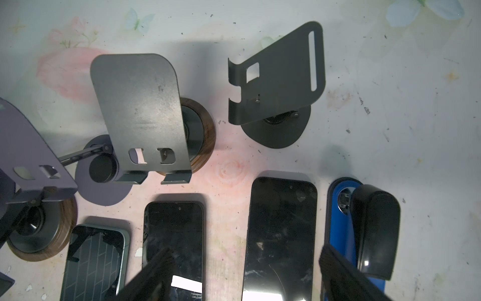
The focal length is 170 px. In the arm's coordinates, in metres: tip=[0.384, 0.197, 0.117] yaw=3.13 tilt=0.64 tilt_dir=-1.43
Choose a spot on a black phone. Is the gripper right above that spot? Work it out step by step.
Black phone: at (281, 234)
Going straight down, the gripper lands at: (252, 220)
Gap right in the image ≈ 0.031 m
Gap up in the image ≈ -0.013 m
Image right, in the arm's axes = (cos(yaw), sin(yaw)) = (cos(3.13), sin(3.13)) = (-1.000, 0.012)
Image up, in the arm's axes = (-sin(yaw), cos(yaw)) = (-0.012, -1.000)
Move = gap right · image right + gap up · image up = 0.031 · (-1.000, 0.012) + (-0.013) · (-0.012, -1.000) = (-0.031, 0.013) m
Target = tip + move = (0.384, 0.197) + (-0.031, 0.013) = (0.353, 0.210) m
Distance to move = √((-0.031)² + 0.013²) = 0.034 m
Lined up (within 0.02 m)? 0.034 ≥ 0.02, so no
